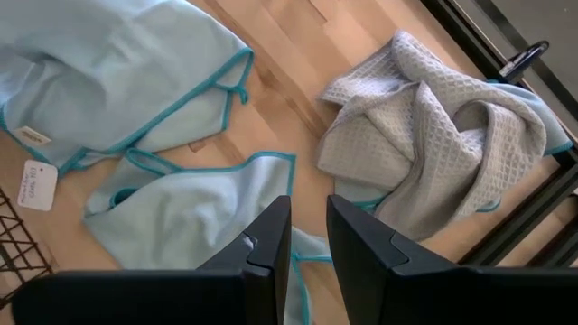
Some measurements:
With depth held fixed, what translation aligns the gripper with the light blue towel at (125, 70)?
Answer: 6.7 inches left, 1.5 inches up.
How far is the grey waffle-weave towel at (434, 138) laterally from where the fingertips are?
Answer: 4.9 inches right.
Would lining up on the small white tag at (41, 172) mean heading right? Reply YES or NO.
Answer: NO.
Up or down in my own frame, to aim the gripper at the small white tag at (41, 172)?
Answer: Down.
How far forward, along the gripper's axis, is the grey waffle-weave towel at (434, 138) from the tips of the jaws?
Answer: ~6.5 inches.
